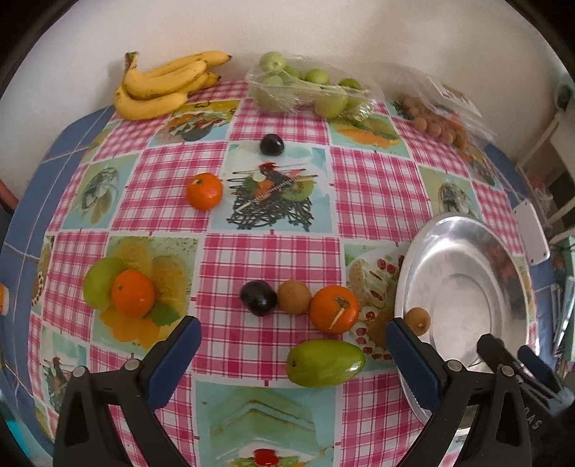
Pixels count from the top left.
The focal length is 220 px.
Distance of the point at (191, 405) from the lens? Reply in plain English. The point at (191, 405) lies at roughly 13.6 cm from the camera.
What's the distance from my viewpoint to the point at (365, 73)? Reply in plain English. In camera coordinates, the point at (365, 73) has a depth of 29.7 cm.
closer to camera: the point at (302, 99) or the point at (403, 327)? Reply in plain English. The point at (302, 99) and the point at (403, 327) differ in depth, and the closer of them is the point at (403, 327).
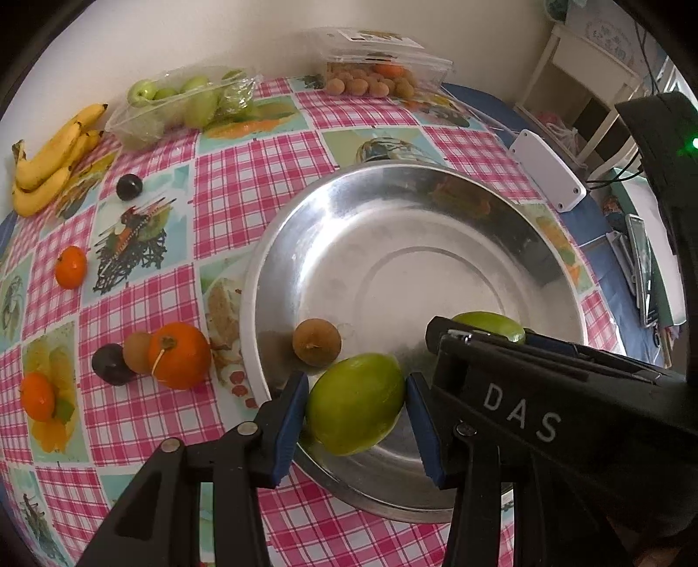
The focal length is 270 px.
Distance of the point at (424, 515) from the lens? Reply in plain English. The point at (424, 515) lies at roughly 9.5 cm from the camera.
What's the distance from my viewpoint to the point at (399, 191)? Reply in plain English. In camera coordinates, the point at (399, 191) has a depth of 18.7 cm.
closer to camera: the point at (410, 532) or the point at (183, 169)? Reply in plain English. The point at (410, 532) and the point at (183, 169) differ in depth, and the closer of them is the point at (410, 532).
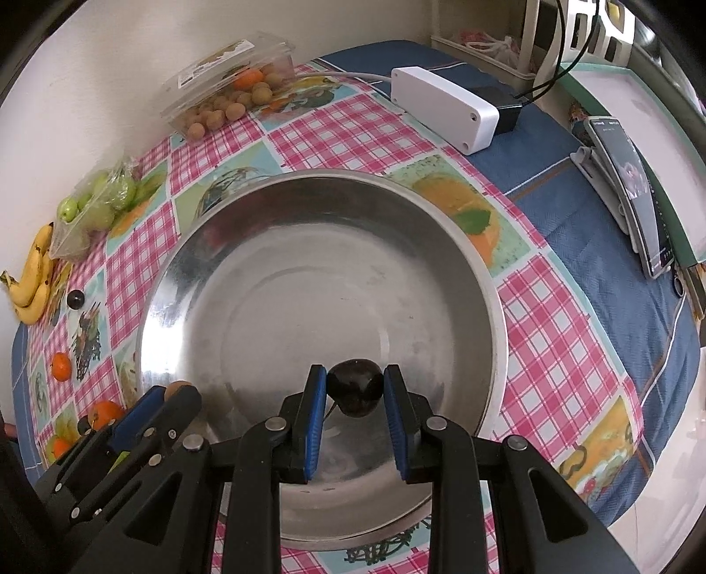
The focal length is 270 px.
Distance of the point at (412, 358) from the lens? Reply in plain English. The point at (412, 358) lies at roughly 15.3 cm from the camera.
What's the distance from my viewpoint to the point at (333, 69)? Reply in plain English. In camera coordinates, the point at (333, 69) has a depth of 28.6 cm.
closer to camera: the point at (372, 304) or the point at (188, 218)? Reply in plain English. The point at (372, 304) and the point at (188, 218) differ in depth, and the closer of them is the point at (372, 304).
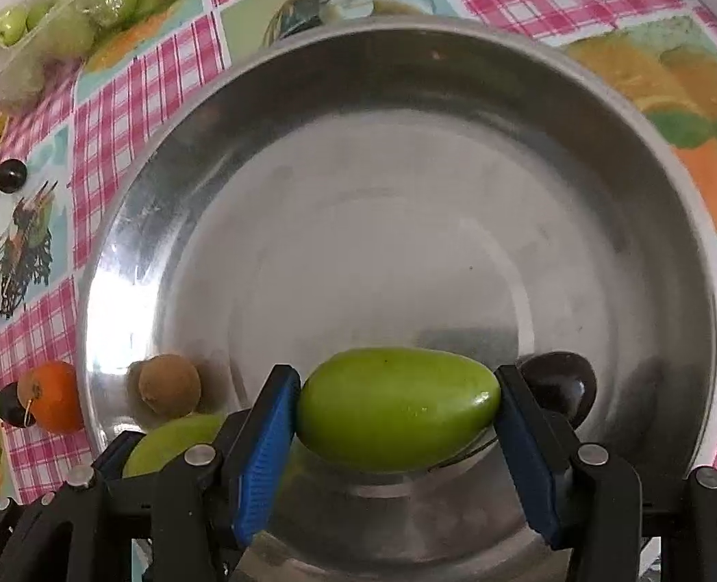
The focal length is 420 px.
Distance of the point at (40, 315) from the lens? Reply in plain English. The point at (40, 315) lies at roughly 20.4 cm from the camera.
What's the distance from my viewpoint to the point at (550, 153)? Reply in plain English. In camera coordinates, the point at (550, 153) has a depth of 13.4 cm.
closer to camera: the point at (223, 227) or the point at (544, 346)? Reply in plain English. The point at (223, 227) and the point at (544, 346) differ in depth, and the closer of them is the point at (544, 346).
